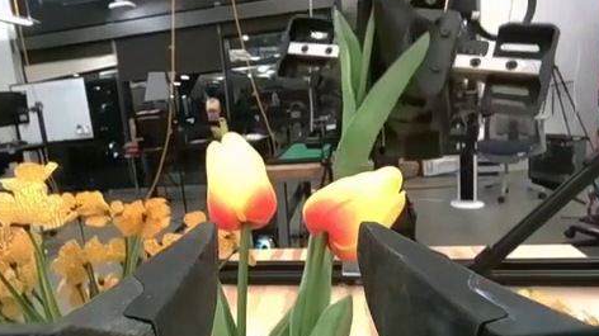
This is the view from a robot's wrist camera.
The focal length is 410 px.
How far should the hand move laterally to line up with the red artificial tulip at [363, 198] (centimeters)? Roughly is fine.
Right by 4 centimeters.

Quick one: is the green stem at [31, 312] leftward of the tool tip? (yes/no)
Yes.

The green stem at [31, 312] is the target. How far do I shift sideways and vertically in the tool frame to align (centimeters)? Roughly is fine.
Left by 13 centimeters, down by 9 centimeters.

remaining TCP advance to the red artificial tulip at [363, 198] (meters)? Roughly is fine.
0.06 meters.

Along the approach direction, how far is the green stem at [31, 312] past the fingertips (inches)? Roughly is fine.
3 inches.

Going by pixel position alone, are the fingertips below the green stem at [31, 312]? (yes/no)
No.

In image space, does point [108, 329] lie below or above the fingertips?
Below.

